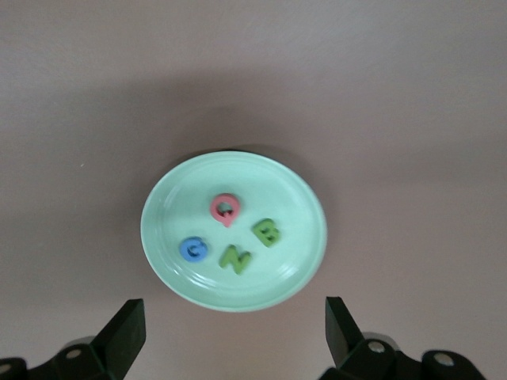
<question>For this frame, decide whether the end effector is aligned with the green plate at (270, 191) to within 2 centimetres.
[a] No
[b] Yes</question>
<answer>a</answer>
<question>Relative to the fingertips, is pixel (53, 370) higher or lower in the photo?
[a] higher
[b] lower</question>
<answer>b</answer>
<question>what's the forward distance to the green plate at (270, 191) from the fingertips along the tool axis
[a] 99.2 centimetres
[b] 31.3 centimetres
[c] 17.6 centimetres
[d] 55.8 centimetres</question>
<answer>c</answer>
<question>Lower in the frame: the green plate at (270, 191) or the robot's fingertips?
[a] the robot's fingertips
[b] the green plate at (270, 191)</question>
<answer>a</answer>
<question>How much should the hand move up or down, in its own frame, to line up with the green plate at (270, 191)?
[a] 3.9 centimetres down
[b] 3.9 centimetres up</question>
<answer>b</answer>
